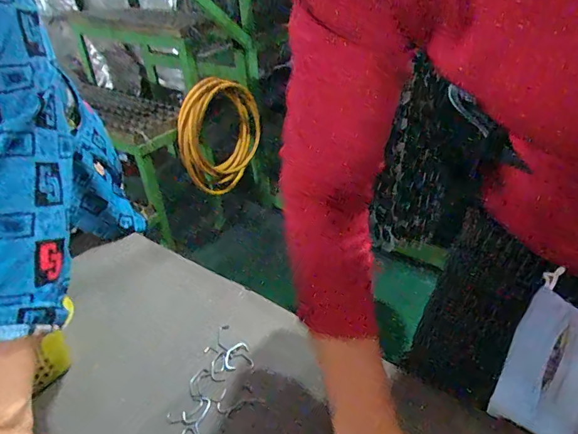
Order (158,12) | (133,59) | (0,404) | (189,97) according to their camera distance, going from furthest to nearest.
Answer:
(133,59) > (158,12) > (189,97) > (0,404)

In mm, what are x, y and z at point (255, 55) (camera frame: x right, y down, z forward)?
(-127, -609, 1493)

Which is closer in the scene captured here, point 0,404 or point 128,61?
point 0,404

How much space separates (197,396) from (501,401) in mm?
283

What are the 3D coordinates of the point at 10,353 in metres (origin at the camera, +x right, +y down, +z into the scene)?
(-0.210, 0.103, 0.298)

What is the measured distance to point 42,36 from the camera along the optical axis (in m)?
0.336

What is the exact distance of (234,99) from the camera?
1.464 metres

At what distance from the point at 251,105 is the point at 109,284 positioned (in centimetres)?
109.4

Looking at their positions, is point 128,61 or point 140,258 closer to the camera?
point 140,258

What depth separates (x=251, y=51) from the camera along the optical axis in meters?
1.471

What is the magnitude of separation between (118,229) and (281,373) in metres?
0.374

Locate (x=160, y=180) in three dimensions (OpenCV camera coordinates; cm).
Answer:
(-43.7, -12.4, 134.2)

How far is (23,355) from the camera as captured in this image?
305 millimetres

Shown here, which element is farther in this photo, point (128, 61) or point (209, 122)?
point (128, 61)

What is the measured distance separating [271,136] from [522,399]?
4.752ft

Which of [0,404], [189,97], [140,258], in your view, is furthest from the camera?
[189,97]

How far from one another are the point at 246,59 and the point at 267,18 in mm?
186

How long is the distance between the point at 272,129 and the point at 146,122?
0.551 meters

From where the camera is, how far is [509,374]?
1.052 feet

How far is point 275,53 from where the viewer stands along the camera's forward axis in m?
1.556

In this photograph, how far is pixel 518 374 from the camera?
0.318m

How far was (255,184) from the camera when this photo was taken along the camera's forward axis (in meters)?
1.653

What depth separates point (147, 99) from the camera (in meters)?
1.969
